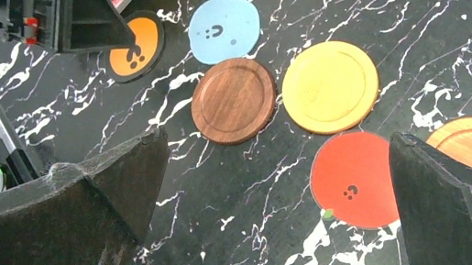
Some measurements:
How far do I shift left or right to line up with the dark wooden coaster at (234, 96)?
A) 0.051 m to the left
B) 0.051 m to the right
A
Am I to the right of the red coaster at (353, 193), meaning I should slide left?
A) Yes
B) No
B
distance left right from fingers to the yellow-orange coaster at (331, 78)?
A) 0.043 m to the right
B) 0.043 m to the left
A
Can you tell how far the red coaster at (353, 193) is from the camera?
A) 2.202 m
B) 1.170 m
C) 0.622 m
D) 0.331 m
D
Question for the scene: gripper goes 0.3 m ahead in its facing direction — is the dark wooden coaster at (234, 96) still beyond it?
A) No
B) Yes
A
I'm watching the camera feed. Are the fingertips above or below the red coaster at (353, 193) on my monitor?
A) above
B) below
A
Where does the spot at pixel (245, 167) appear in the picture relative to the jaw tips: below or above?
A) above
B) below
B
